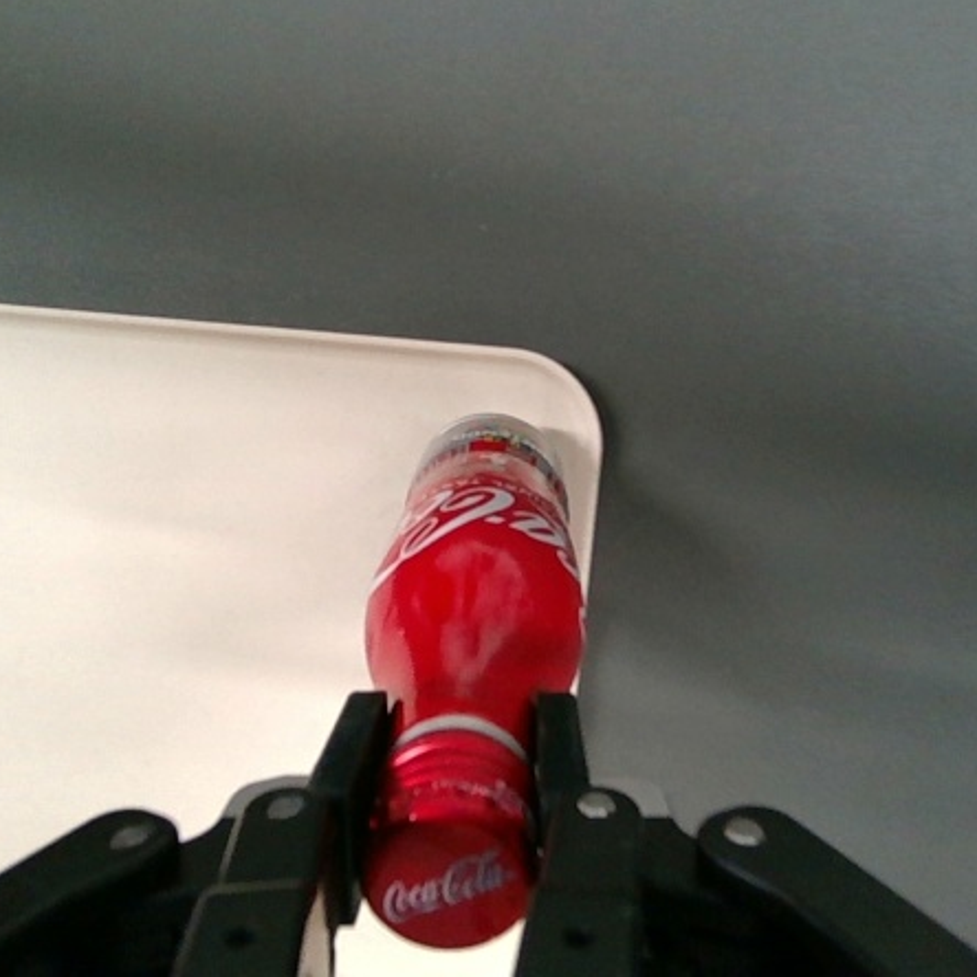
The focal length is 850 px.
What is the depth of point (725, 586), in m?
0.320
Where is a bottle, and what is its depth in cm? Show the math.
Location: (476, 612)
Endpoints: (372, 681), (570, 682)
Apparent span = √((570 − 372)² + (682 − 681)²) = 198 px
True span ≈ 4.1 cm
Depth = focal length × true span ÷ apparent span = 850 × 4.1 ÷ 198 = 17.6 cm
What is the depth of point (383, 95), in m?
0.321
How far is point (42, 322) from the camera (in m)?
0.342
